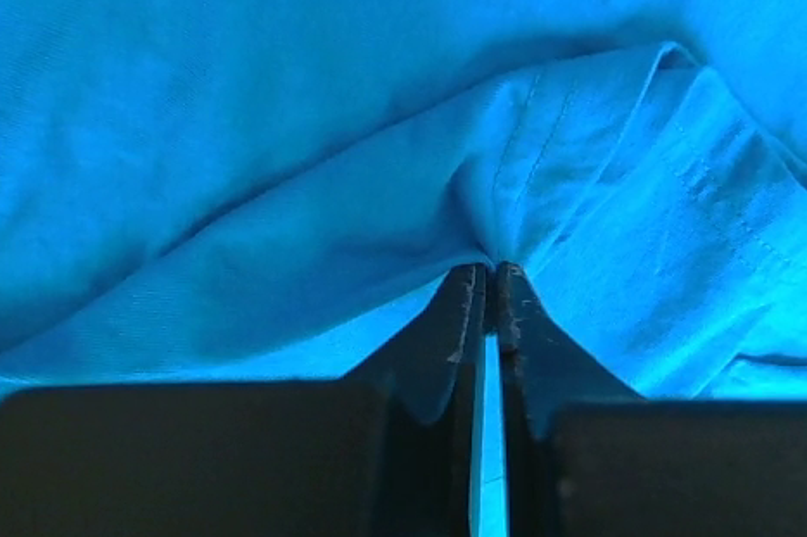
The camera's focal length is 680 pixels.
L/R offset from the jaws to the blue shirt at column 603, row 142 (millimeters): 23 to the right
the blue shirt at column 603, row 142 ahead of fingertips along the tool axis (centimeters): 2
